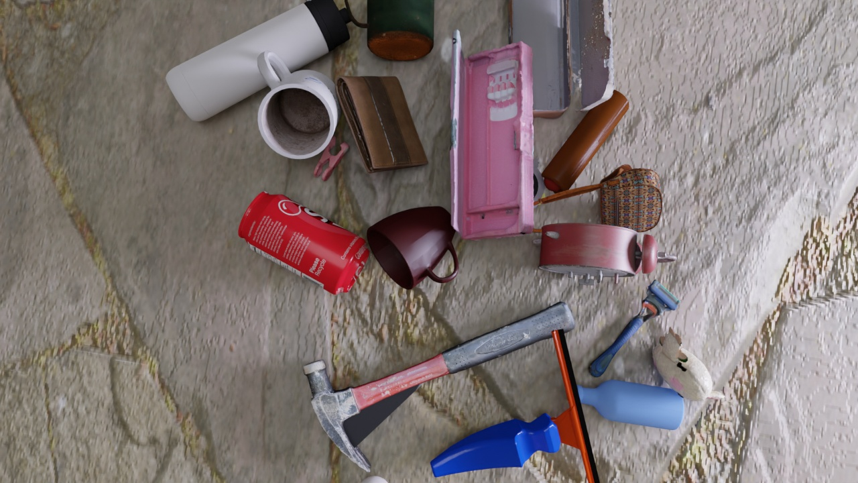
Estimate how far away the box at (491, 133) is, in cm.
71.3
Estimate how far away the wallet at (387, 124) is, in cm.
74.0
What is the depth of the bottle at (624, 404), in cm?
72.9
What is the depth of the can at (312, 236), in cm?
72.5
